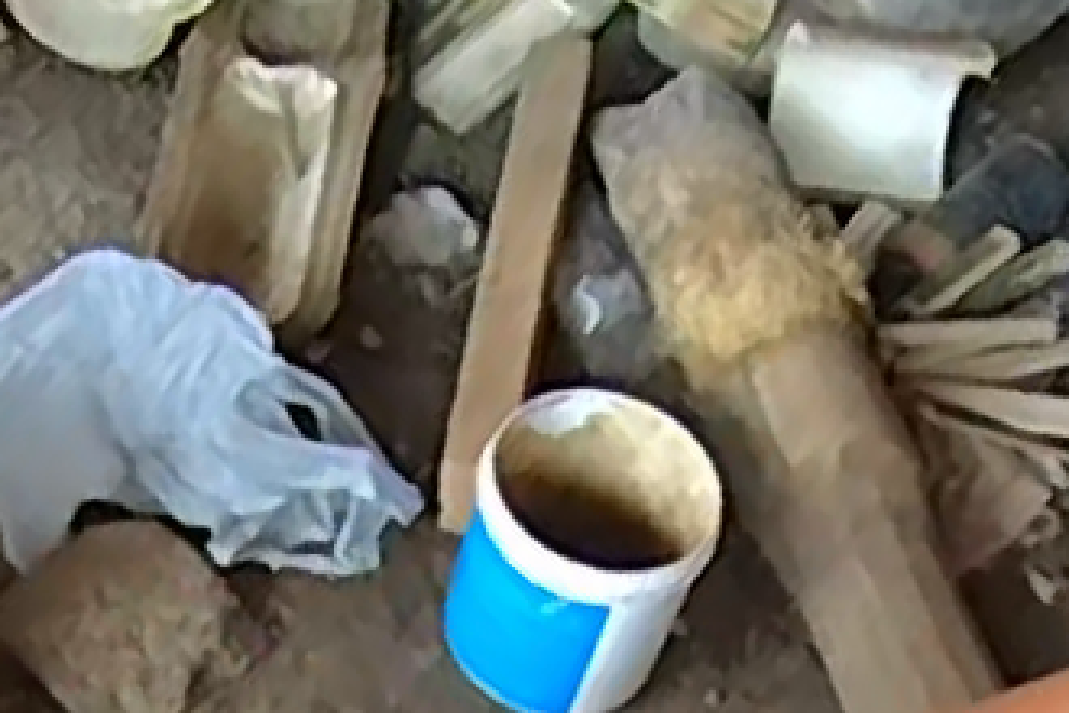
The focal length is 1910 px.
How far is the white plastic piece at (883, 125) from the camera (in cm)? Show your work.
Edges: (776, 50), (989, 76)
Physical size ≈ 11.7 cm
Apparent size = √((989 - 776)² + (76 - 50)²) = 215 px
Distance from the camera = focal length × physical size / apparent size = 1910 × 11.7 / 215 = 103.9 cm
